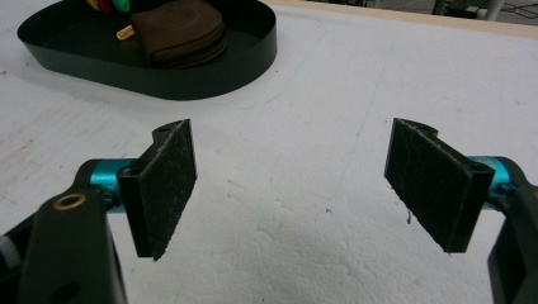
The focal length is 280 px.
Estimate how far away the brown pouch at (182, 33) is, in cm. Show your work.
True span: about 8.0 cm
Edge pixels: (142, 47), (223, 20)
Span in pixels = sqrt((223 - 142)^2 + (47 - 20)^2) = 85 px
Distance = focal length * true span / span in pixels = 280 * 8.0 / 85 = 26.4 cm
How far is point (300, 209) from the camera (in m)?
0.158
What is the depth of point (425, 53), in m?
0.258
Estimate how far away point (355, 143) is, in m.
0.189
